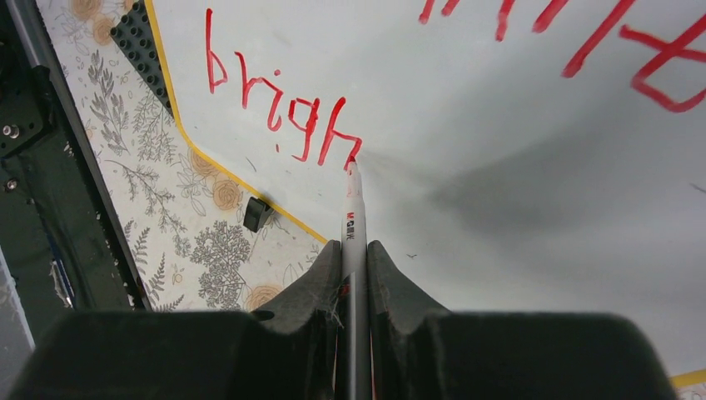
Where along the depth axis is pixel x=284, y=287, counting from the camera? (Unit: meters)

0.308

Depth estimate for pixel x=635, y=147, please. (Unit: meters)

0.119

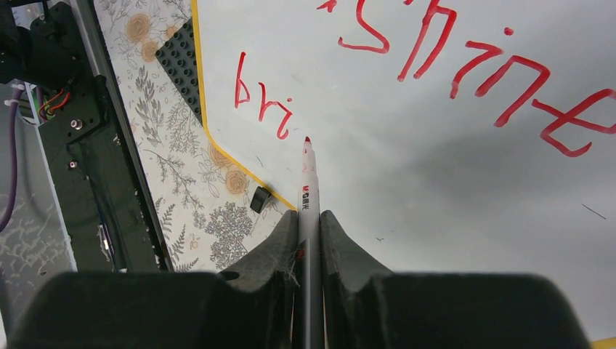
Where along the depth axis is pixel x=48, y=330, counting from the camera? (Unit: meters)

0.030

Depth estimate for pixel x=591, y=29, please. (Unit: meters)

0.113

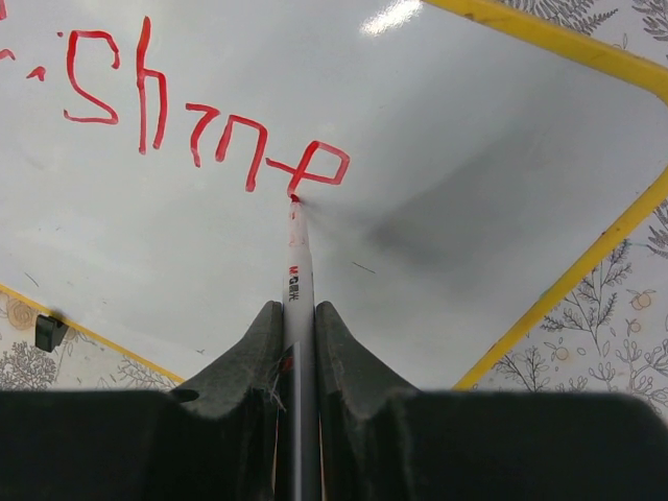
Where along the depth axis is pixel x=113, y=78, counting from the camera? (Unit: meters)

0.172

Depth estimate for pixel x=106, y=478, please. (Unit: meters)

0.029

